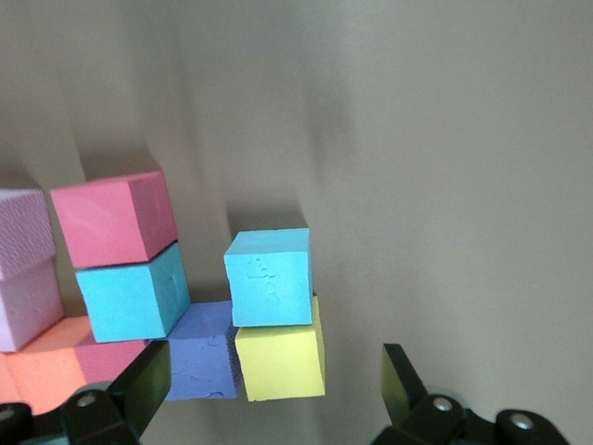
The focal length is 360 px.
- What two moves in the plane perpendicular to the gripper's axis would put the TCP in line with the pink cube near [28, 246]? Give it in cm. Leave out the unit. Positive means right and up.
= -22, 3
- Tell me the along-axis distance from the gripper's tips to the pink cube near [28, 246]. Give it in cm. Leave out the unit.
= 14
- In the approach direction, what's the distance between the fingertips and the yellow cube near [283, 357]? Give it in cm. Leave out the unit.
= 11
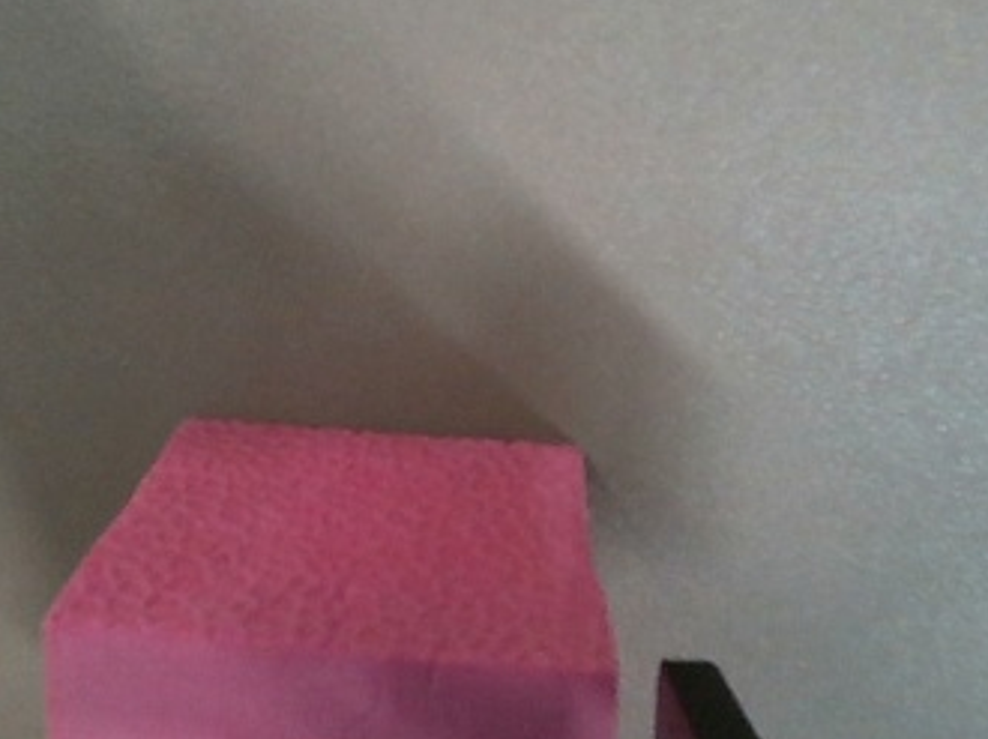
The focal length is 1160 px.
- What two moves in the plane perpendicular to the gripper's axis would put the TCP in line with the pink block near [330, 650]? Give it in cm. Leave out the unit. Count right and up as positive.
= 0, 3
